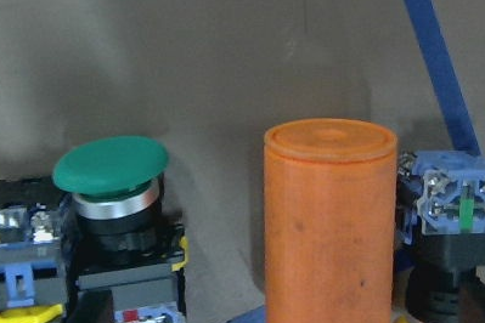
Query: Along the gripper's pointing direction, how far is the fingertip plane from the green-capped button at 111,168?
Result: approx. 3.4 cm
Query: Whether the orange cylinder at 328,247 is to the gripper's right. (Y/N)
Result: Y
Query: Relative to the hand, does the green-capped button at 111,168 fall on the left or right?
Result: left
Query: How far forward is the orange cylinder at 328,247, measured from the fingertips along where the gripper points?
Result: approx. 3.0 cm
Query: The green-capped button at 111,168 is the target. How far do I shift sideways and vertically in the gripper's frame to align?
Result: 5.6 cm to the left, 3.0 cm up
